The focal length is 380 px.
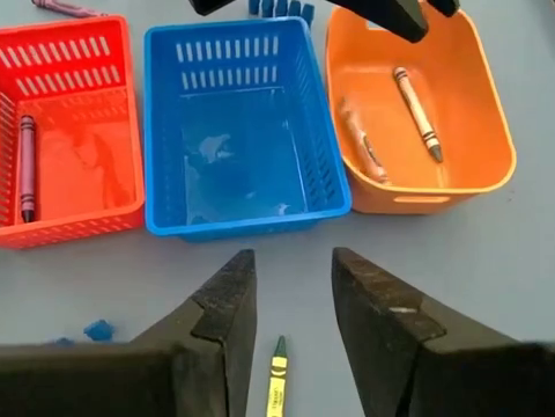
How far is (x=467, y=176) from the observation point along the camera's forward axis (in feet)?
0.865

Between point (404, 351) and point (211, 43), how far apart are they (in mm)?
256

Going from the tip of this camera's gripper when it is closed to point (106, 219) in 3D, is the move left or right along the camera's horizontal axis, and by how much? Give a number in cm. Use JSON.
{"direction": "left", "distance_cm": 10.0}

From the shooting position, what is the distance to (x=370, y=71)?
0.320 m

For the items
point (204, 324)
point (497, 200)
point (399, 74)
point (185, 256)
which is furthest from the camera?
point (399, 74)

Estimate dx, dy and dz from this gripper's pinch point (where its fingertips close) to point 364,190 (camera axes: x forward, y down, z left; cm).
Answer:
(11.7, -2.9, -4.7)

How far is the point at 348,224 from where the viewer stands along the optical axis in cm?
26.6

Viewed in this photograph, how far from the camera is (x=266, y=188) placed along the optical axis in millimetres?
270

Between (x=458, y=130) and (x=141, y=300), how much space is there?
0.249m

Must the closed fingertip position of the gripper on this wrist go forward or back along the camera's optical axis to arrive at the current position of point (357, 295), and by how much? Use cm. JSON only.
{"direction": "back", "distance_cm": 2.4}

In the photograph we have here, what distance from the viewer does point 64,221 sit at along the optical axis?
7.64 inches

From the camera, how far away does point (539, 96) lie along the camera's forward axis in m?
0.327

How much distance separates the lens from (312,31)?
340 millimetres

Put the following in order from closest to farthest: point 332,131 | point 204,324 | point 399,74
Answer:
1. point 204,324
2. point 332,131
3. point 399,74

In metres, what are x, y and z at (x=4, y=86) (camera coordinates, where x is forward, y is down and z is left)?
(0.266, -0.090, 0.202)

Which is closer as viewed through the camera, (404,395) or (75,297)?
(404,395)

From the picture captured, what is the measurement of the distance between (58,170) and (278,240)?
0.546 feet

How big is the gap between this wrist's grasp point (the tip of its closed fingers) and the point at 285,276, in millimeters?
140

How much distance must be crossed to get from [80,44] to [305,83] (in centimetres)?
16.4

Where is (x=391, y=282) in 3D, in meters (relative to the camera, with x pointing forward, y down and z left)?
(0.083, 0.016, -0.025)

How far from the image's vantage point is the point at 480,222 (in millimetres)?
274

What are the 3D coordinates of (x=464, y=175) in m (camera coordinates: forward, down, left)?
(0.267, -0.023, -0.129)

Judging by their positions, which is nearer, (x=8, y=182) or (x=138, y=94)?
(x=8, y=182)

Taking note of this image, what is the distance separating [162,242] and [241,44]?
152 millimetres

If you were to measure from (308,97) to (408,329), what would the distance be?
0.709 ft

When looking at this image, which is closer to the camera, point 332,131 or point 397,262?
point 332,131

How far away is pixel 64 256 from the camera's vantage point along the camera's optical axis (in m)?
0.241
